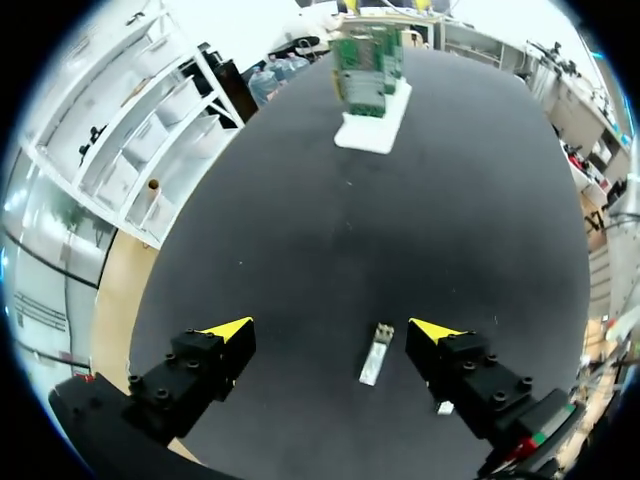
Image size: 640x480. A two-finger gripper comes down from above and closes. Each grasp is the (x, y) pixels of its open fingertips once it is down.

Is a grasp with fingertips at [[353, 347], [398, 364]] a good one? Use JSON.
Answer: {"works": true}

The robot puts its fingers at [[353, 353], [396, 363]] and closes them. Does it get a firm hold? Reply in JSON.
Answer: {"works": true}

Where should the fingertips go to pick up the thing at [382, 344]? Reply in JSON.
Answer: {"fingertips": [[357, 349], [396, 360]]}

